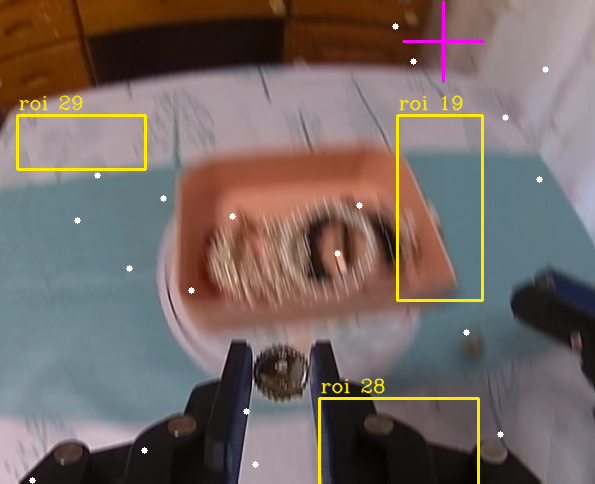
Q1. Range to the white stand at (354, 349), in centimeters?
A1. 24.9 cm.

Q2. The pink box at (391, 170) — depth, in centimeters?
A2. 30.3 cm.

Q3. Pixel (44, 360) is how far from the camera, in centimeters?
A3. 22.1 cm.

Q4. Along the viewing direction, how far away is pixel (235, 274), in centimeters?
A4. 25.2 cm.

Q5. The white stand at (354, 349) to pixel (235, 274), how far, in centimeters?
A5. 9.6 cm.

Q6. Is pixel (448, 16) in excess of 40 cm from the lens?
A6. Yes.

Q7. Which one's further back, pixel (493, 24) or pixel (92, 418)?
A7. Pixel (493, 24).

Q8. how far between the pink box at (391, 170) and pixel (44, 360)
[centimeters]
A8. 31.0 cm.

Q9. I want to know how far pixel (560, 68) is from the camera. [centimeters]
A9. 44.8 cm.

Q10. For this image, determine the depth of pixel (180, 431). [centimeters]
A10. 7.3 cm.

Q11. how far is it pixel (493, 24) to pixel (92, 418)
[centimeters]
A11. 81.2 cm.

